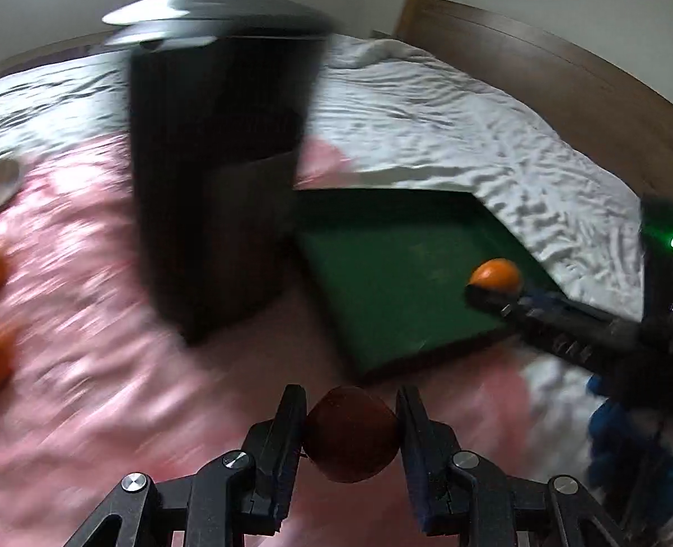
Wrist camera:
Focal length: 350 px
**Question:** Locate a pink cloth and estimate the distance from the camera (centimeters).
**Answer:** (122, 405), 17.8 cm

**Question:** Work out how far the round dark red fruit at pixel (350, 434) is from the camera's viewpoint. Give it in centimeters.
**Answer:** about 8.6 cm

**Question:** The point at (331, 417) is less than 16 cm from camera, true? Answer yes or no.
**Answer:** yes

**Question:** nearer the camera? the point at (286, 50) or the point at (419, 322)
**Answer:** the point at (286, 50)

